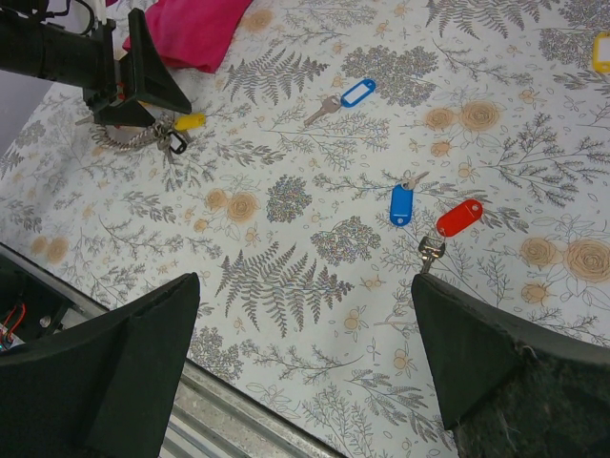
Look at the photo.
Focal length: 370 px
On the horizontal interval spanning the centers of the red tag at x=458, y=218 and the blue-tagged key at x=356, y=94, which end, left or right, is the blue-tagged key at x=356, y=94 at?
left
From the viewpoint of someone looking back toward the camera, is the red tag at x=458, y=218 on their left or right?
left
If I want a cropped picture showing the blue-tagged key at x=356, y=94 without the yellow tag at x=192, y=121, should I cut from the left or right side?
left
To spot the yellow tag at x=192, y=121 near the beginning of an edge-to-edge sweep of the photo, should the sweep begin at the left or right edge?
left
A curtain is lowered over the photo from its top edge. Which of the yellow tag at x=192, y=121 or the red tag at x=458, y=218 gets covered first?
the yellow tag
